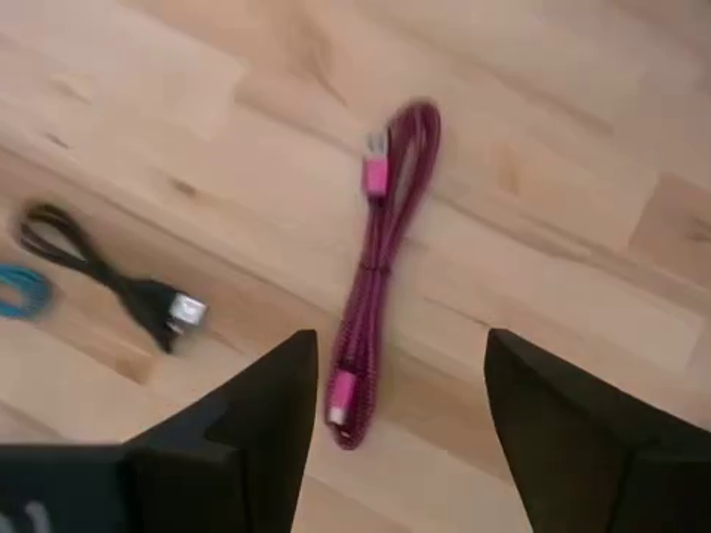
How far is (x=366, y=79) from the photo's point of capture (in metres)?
0.242

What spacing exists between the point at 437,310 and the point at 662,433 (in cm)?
18.0

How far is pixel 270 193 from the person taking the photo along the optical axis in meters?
0.244

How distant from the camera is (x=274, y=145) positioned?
244mm

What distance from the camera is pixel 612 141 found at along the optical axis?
236 mm

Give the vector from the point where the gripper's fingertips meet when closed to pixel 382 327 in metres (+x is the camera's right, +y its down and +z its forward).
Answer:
(0.003, 0.012, 0.132)

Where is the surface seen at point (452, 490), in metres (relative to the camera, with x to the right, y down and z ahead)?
(0.049, 0.113, 0.238)

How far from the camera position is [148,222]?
0.247 m

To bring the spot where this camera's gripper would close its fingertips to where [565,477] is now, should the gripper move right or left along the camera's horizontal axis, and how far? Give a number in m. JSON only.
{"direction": "right", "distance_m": 0.021}

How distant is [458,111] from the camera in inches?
9.43

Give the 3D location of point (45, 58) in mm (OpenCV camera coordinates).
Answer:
(-163, -109, 249)

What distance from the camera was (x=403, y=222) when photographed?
9.36 inches

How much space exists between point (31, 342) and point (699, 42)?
1.228ft

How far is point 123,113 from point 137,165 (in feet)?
0.092

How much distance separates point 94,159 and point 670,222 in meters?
0.296

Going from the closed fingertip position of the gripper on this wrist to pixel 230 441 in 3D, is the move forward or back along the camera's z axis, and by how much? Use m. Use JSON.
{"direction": "back", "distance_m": 0.050}

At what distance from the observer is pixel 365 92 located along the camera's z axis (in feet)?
0.793

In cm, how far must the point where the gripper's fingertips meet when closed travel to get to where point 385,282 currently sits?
13.0

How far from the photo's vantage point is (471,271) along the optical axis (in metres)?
0.239

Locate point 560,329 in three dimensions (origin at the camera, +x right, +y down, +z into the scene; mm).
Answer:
(103, 32, 237)

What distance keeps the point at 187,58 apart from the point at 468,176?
0.157 m

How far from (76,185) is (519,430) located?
250 millimetres
